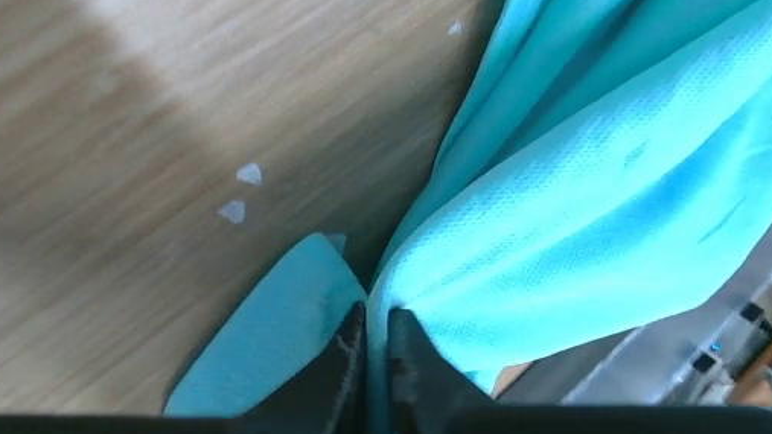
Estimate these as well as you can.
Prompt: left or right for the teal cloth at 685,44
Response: right

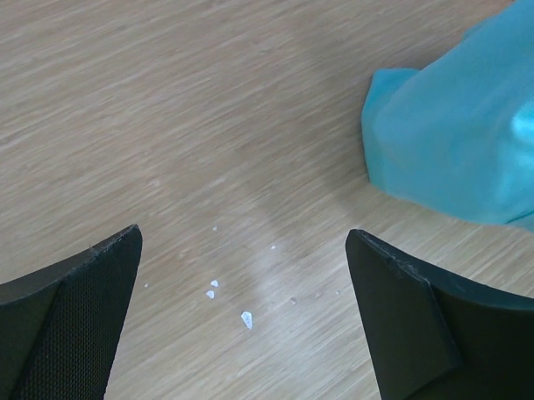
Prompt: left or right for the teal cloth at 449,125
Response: right

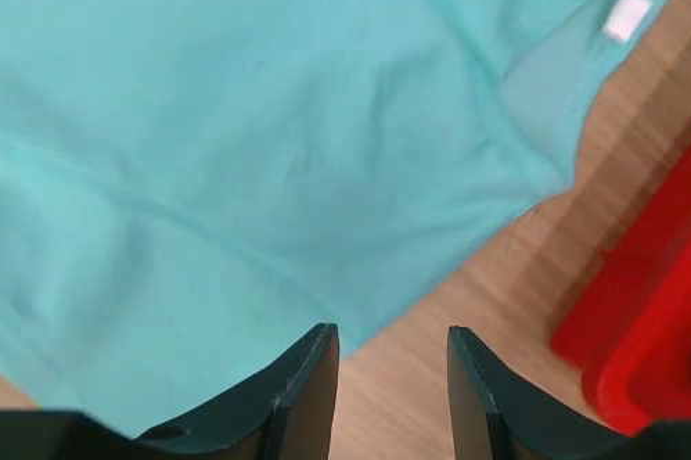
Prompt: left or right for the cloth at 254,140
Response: left

